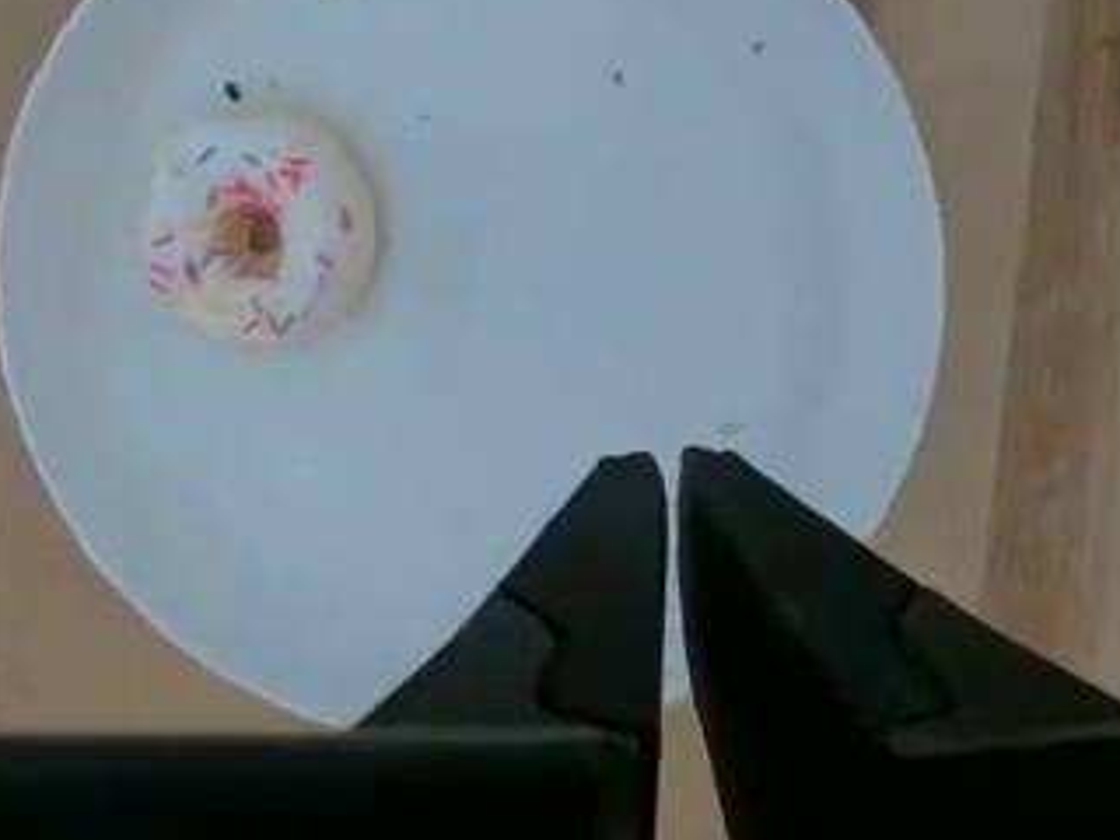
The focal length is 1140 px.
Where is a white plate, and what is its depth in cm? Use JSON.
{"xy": [470, 57], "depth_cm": 24.4}
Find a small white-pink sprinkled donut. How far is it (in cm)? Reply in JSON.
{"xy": [257, 225], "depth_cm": 23.7}
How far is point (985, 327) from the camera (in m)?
0.253
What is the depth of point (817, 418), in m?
0.247
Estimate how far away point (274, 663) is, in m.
0.250
